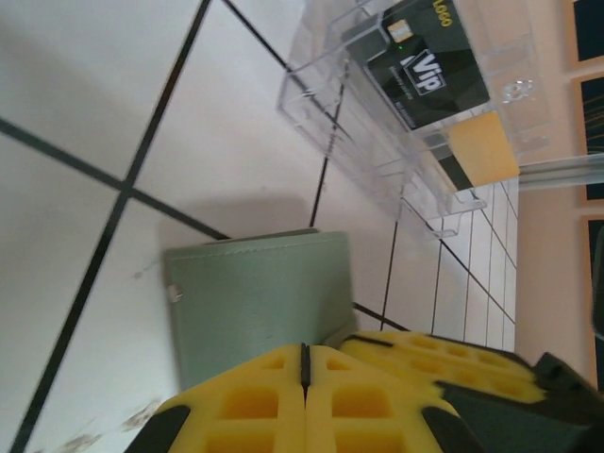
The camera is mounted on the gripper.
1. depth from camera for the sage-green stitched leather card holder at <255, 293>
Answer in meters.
0.131m
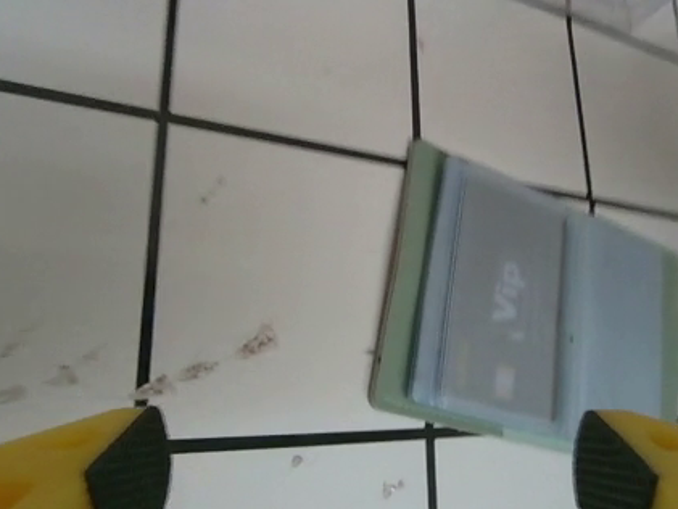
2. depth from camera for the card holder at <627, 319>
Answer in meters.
0.279m
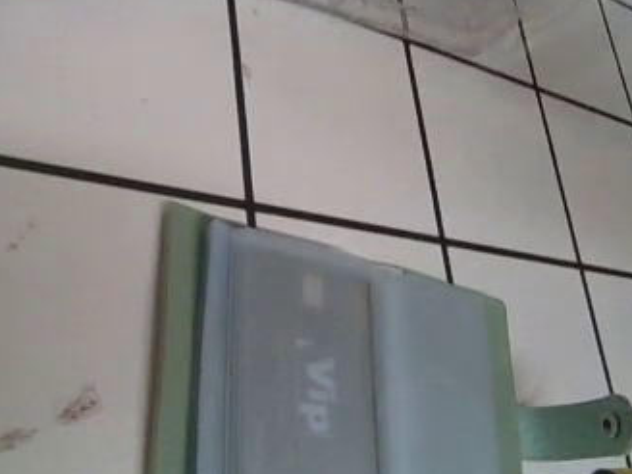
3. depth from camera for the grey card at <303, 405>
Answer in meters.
0.242m
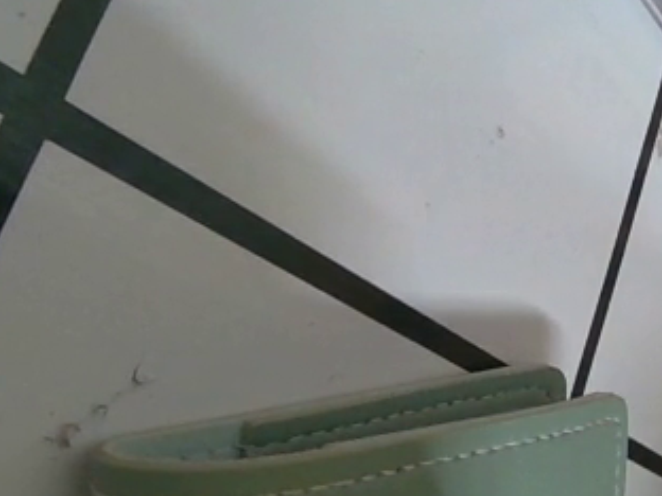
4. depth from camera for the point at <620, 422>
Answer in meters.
0.112m
